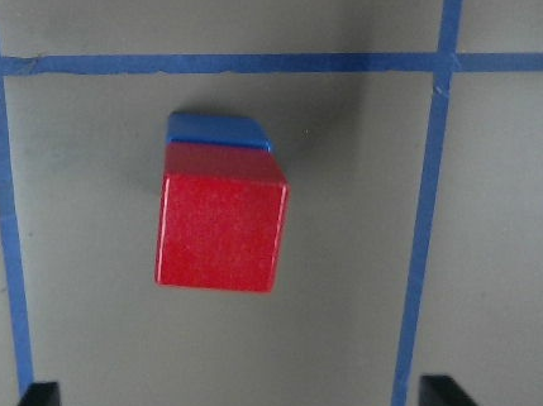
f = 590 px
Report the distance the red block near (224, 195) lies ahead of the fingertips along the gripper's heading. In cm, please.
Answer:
7.4 cm
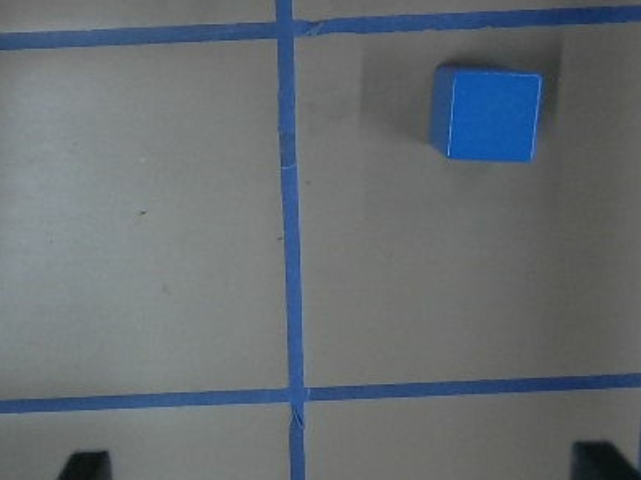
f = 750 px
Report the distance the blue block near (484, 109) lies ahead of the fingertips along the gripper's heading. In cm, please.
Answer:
26.2 cm
